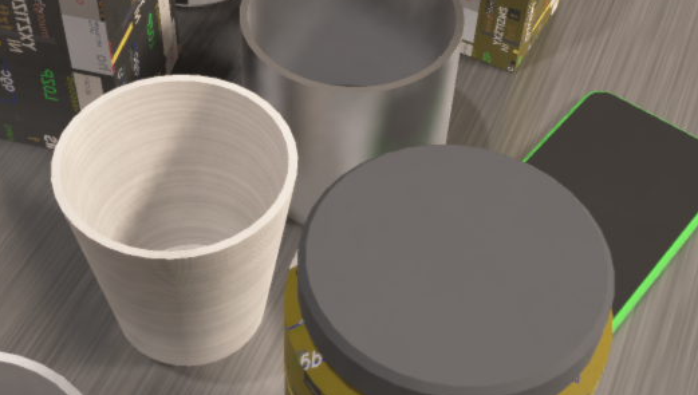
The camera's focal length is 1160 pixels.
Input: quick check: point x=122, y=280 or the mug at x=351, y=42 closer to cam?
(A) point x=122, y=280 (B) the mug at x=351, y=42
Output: A
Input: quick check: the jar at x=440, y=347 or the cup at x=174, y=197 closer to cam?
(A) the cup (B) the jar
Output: B
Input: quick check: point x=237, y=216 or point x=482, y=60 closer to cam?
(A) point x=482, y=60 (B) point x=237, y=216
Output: B
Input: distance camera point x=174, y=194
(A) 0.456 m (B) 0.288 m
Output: A
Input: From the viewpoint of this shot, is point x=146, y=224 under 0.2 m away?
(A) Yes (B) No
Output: B
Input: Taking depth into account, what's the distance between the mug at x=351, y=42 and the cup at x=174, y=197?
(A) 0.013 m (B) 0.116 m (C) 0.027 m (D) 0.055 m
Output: B
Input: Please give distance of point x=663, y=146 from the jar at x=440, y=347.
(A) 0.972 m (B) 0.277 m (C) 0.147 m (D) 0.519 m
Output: B
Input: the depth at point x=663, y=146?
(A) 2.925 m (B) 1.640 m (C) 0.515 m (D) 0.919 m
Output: C
